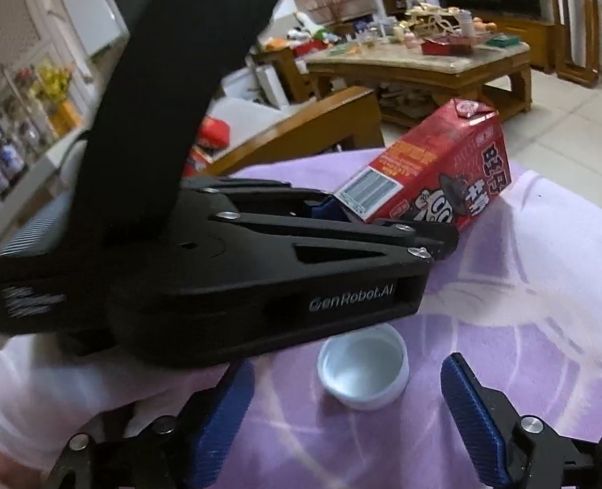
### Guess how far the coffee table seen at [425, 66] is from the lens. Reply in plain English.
The coffee table seen at [425, 66] appears at a camera distance of 126 cm.

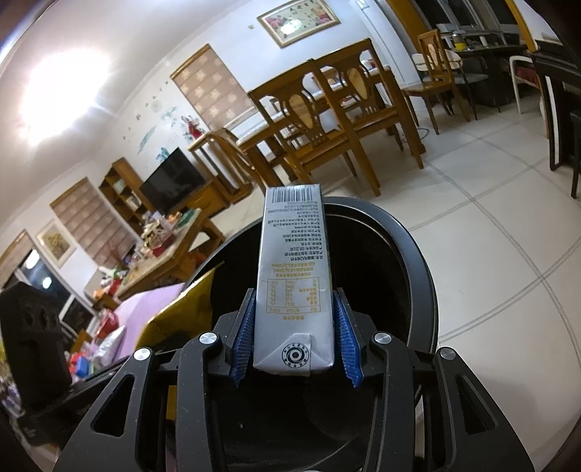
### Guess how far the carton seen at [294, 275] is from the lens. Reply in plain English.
The carton seen at [294, 275] appears at a camera distance of 12 cm.

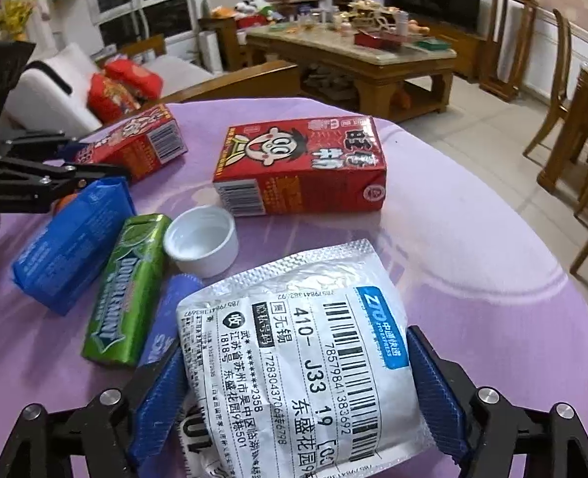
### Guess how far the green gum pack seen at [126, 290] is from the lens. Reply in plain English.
The green gum pack seen at [126, 290] appears at a camera distance of 11 cm.

